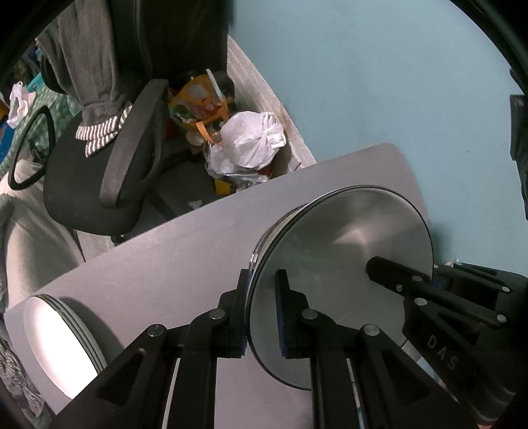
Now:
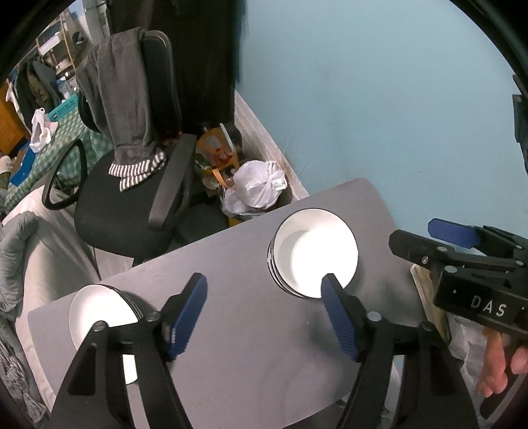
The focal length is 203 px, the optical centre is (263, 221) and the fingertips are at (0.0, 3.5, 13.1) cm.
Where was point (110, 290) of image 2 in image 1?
[51, 304]
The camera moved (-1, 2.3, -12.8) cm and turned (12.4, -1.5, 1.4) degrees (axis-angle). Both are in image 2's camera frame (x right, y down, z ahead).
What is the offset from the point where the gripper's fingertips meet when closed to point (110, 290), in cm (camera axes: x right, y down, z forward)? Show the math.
Match in image 1: (51, 304)
Lens distortion: too large to triangulate
Depth ~ 22.8 cm
Right of the camera ~ -22.8 cm
Down from the camera ~ 10.2 cm
Offset = (right, down, depth) - fingertips = (-22.8, 10.2, 22.8) - (0.0, 3.5, 13.1) = (-22.8, 6.7, 9.7) cm
Between the fingers? no
